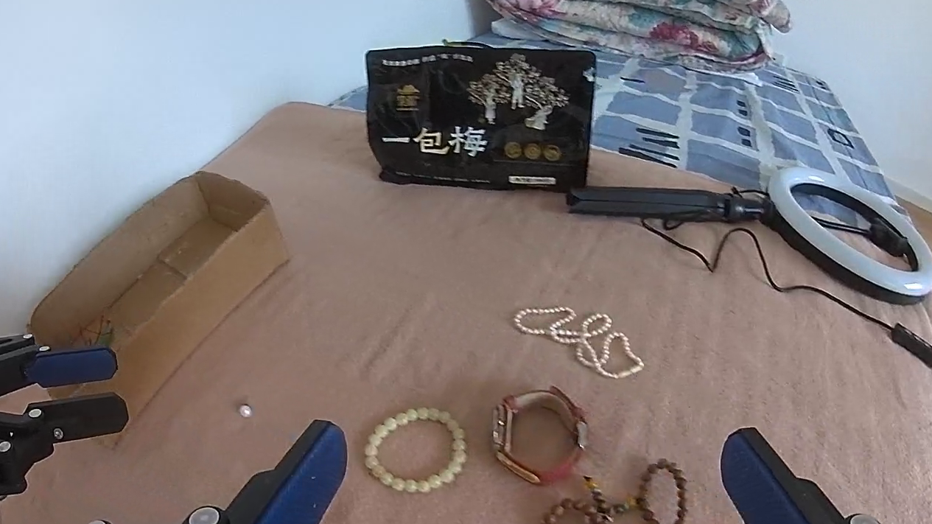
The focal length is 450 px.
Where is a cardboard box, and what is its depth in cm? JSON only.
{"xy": [180, 264], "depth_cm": 35.9}
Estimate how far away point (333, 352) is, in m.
0.310
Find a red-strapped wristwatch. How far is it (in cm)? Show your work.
Position in the image: (552, 400)
Opposite edges: (493, 447), (587, 427)
Size in the image = √((587 − 493)² + (447 − 427)²) = 96 px
Physical size ≈ 5.6 cm
Distance from the camera = focal length × physical size ÷ size in the image = 450 × 5.6 ÷ 96 = 26.2 cm
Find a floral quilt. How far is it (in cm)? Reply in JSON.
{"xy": [703, 8], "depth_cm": 82.8}
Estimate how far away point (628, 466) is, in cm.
25.7
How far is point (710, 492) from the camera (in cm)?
24.2
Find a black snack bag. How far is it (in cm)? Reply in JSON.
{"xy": [462, 114], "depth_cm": 43.2}
